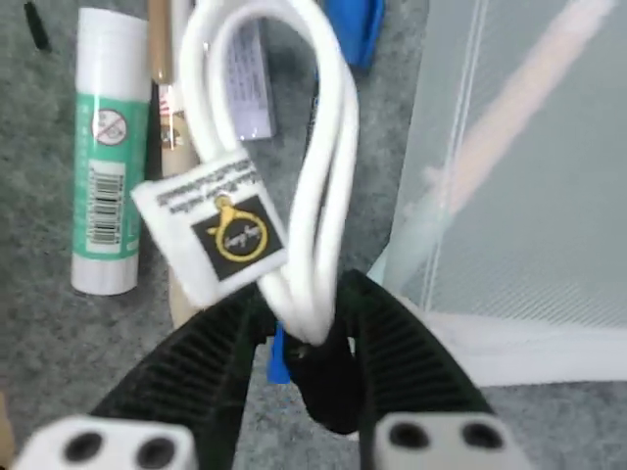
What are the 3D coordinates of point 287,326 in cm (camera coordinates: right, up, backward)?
(-0.5, -2.4, -11.0)

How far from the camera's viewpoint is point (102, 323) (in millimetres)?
158

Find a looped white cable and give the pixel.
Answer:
[323, 147]

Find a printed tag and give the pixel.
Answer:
[220, 230]

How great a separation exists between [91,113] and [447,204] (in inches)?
4.26

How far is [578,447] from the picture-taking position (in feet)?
0.527

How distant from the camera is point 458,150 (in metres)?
0.137

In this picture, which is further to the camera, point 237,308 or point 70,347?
point 70,347

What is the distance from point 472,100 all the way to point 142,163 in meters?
0.101

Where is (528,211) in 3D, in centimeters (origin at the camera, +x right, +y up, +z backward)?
(7.0, 0.6, -14.1)

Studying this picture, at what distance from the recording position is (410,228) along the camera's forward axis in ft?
0.472

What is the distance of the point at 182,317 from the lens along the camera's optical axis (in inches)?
5.83

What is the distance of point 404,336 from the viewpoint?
0.331ft

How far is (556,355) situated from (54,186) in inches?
6.99

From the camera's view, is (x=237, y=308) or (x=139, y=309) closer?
(x=237, y=308)

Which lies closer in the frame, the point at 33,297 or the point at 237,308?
the point at 237,308

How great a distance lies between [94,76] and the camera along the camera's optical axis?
0.396 feet

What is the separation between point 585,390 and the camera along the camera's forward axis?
155mm
